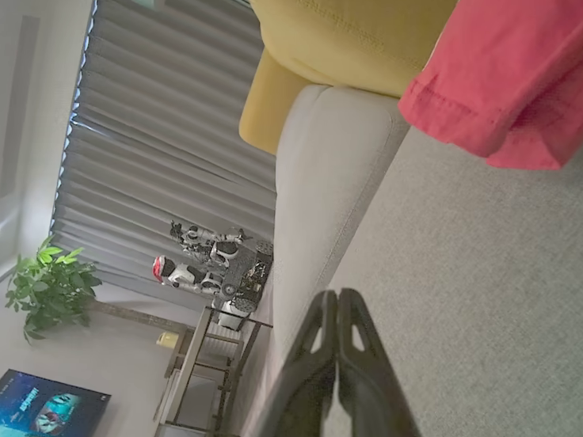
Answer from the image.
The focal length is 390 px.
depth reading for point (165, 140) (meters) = 3.93
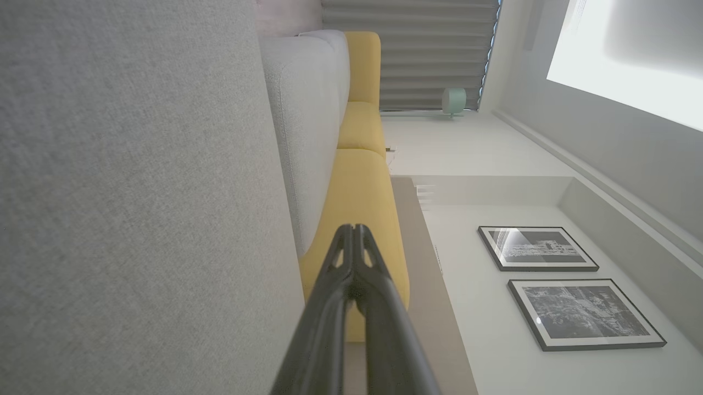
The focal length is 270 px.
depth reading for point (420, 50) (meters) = 3.35
